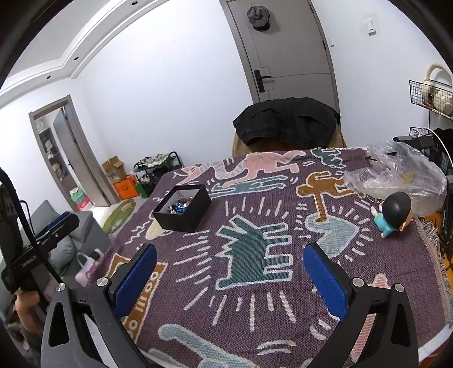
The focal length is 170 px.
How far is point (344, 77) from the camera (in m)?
1.011
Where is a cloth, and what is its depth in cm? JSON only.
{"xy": [305, 123], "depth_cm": 65.7}
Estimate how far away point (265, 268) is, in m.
0.274
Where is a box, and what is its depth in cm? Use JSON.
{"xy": [186, 222], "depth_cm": 38.0}
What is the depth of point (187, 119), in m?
1.787
